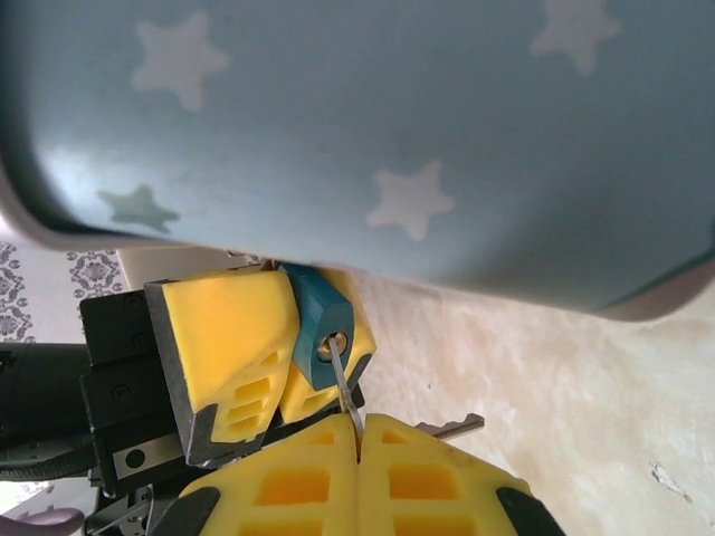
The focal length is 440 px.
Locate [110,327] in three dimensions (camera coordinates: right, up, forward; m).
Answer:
(-0.087, -0.019, 0.153)

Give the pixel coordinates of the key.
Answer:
(348, 393)

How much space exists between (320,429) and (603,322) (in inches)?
4.11

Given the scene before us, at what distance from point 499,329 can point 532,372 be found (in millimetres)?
25

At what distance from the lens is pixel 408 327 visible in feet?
1.054

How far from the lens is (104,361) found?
0.488ft

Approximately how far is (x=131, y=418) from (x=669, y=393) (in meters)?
0.168

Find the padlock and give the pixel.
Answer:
[322,318]

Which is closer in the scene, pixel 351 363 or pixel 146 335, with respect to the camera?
pixel 351 363

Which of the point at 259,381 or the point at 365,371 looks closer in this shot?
the point at 259,381

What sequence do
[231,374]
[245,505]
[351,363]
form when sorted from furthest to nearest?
[351,363]
[231,374]
[245,505]

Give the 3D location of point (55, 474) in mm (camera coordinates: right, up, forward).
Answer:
(-145, -96, 208)

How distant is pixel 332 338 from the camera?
0.357 ft

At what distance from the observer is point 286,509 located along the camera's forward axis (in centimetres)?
5.9

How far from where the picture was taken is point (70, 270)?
68.6 centimetres

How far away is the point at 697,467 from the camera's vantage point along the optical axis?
11.7 centimetres

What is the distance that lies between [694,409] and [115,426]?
17.5 centimetres

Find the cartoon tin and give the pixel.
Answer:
[391, 145]

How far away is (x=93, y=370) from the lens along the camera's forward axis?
14.9cm

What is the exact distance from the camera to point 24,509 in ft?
0.884
